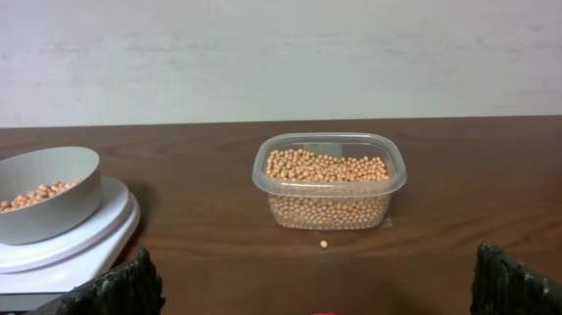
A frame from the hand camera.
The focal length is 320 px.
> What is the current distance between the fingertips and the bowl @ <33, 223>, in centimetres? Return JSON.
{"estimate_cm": 29.2}
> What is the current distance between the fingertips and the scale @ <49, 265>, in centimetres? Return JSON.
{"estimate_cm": 30.9}
